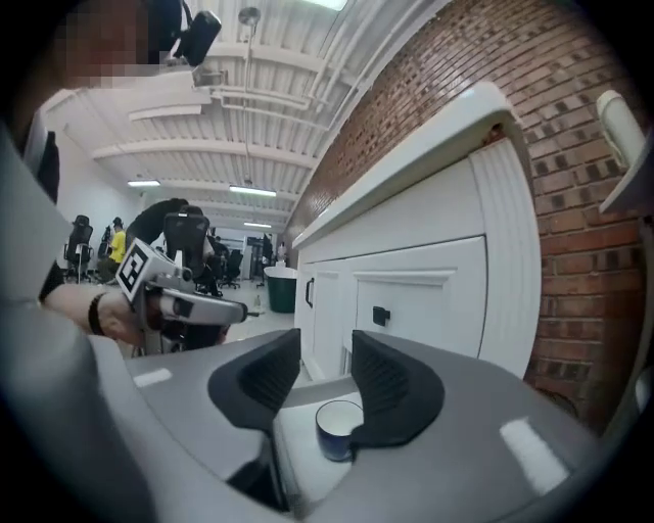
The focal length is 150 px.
[request] Checking: how far is the spot at (x=369, y=314) from my camera right now (centimeters)? Round it.
[reply] 31
[request] Which one is less deep in the scene, the spot at (x=263, y=345) or the spot at (x=384, y=320)?
[reply] spot at (x=263, y=345)
[request] I'm wondering how far the spot at (x=384, y=320) is from the spot at (x=369, y=314). Give it in centimeters. Round it.
[reply] 6
